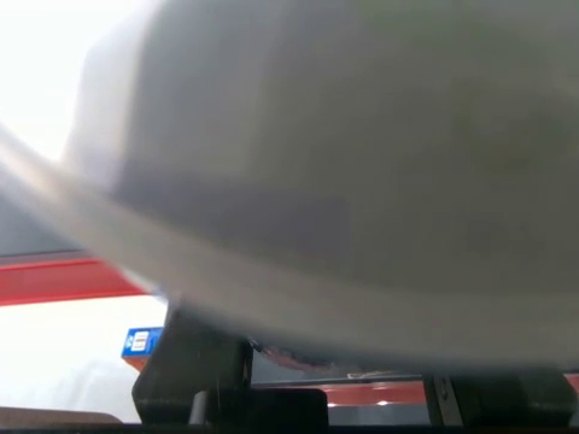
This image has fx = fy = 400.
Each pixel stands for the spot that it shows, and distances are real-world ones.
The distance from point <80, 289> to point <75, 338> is 1.091m.
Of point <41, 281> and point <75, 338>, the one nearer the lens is point <41, 281>.
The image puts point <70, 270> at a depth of 0.336m.
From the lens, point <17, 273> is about 0.336m away.
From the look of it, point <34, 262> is 0.334m from the camera.
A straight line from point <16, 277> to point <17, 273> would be 0.006m long.
